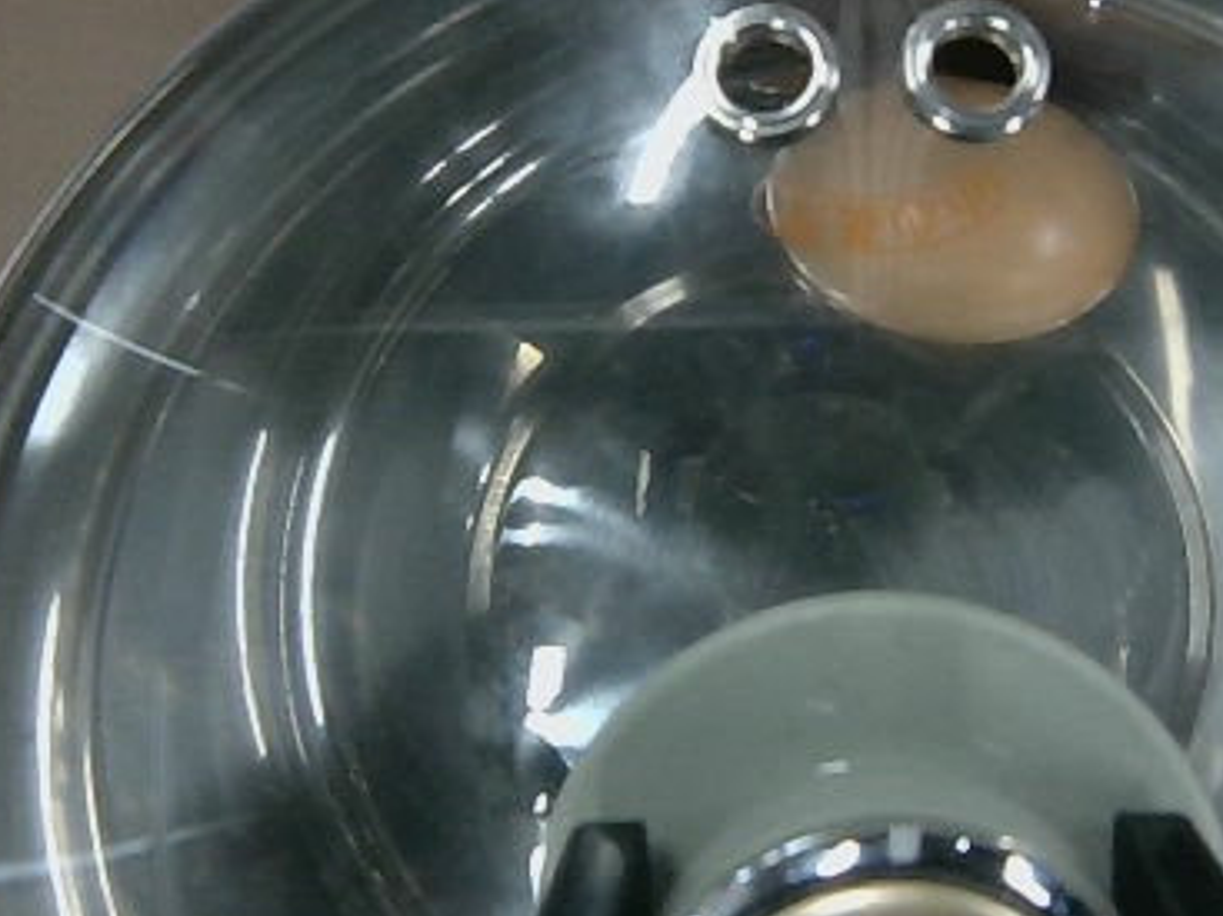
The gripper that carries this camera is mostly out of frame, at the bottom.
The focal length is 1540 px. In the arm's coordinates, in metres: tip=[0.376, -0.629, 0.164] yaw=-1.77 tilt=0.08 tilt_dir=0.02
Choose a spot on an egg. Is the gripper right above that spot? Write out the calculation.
Egg: pixel (948, 241)
Spot straight below the gripper: (877, 911)
Error right in the image ≈ 0.016 m
Error up in the image ≈ 0.073 m
Image right, in the arm's axes = (cos(yaw), sin(yaw)) = (cos(-1.77), sin(-1.77)) = (-0.198, -0.980)
Image up, in the arm's axes = (-sin(yaw), cos(yaw)) = (0.980, -0.198)
Move = error right · image right + error up · image up = 0.016 · (-0.198, -0.980) + 0.073 · (0.980, -0.198) = (0.068, -0.030) m
Goal = tip + move = (0.376, -0.629) + (0.068, -0.030) = (0.444, -0.659) m
Length of the move = √(0.068² + (-0.030)²) = 0.074 m
Lined up (within 0.02 m)? 0.074 ≥ 0.02, so no
